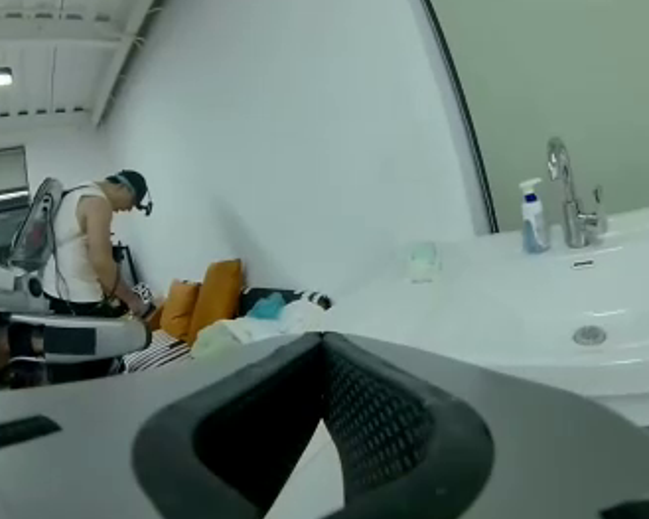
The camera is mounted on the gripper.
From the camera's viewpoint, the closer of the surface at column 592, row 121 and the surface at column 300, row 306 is the surface at column 592, row 121.
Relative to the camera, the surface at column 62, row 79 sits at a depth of 212 centimeters.
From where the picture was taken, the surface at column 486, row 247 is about 74 centimeters away.
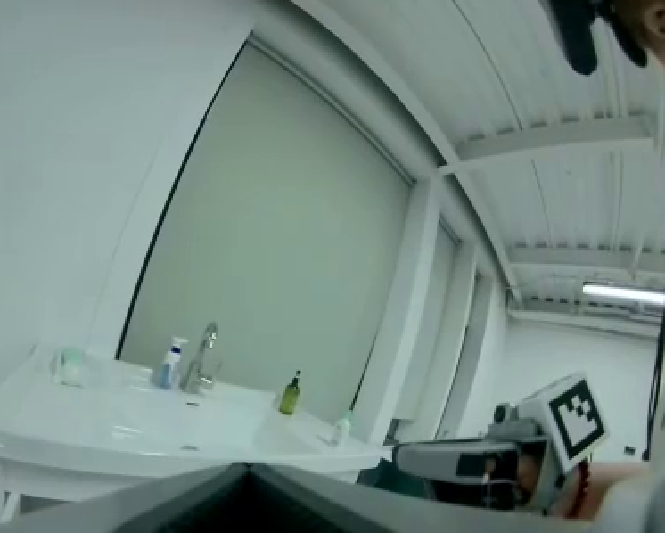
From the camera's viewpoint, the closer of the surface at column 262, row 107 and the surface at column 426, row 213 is the surface at column 262, row 107.
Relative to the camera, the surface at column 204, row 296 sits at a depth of 103 centimeters.
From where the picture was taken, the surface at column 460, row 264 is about 288 centimeters away.
